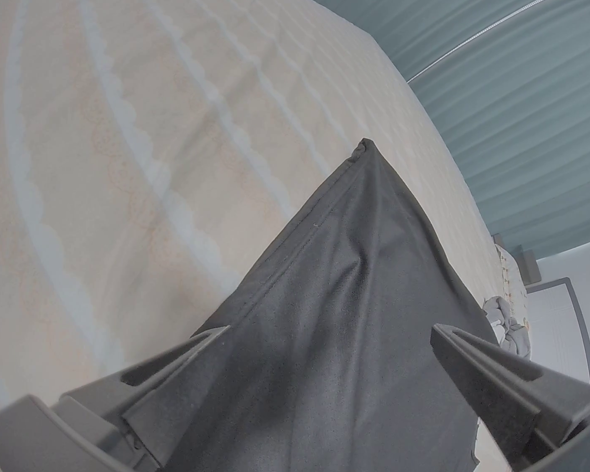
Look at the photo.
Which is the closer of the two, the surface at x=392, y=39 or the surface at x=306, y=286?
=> surface at x=306, y=286
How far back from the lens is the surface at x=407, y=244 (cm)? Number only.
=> 25.6
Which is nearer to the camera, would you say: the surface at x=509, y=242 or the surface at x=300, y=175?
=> surface at x=300, y=175
